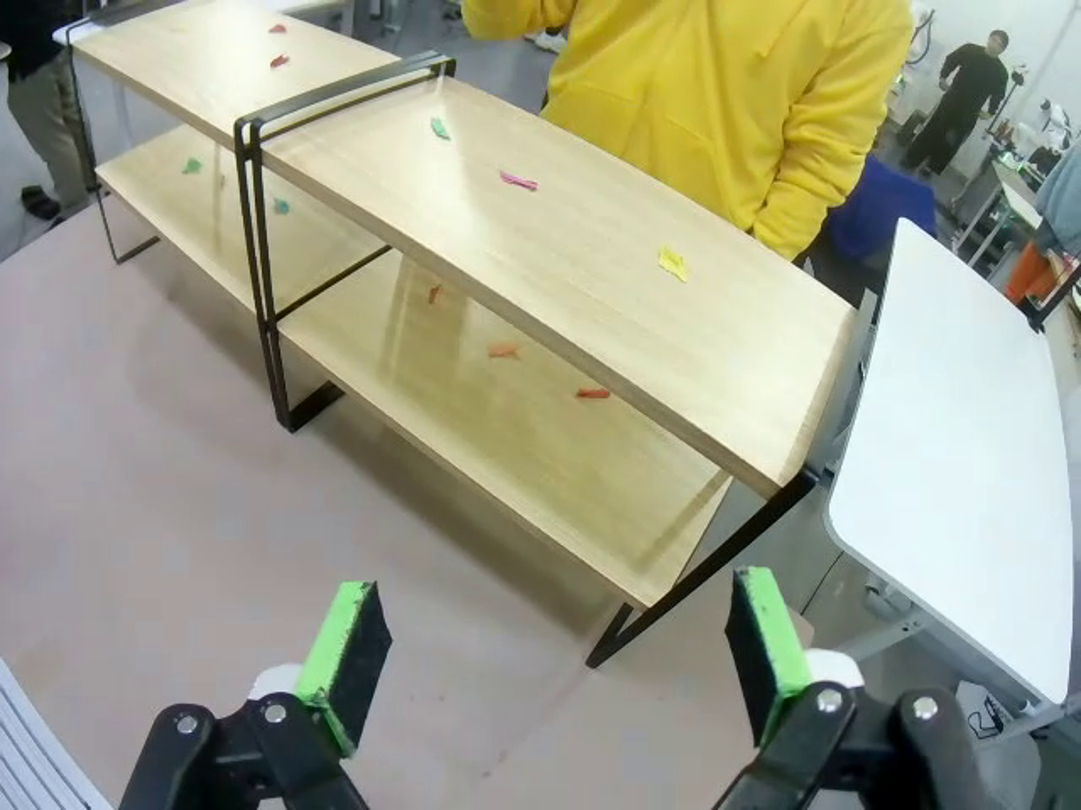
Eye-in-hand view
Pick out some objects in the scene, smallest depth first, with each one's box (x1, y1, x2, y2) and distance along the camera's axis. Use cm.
1. yellow paper scrap: [659, 246, 689, 284], 37.5 cm
2. white table: [0, 209, 753, 810], 51.8 cm
3. red paper scrap: [488, 343, 520, 359], 54.5 cm
4. white table: [826, 221, 1074, 704], 79.6 cm
5. blue chair: [826, 157, 937, 260], 171.7 cm
6. white table: [953, 160, 1042, 267], 257.7 cm

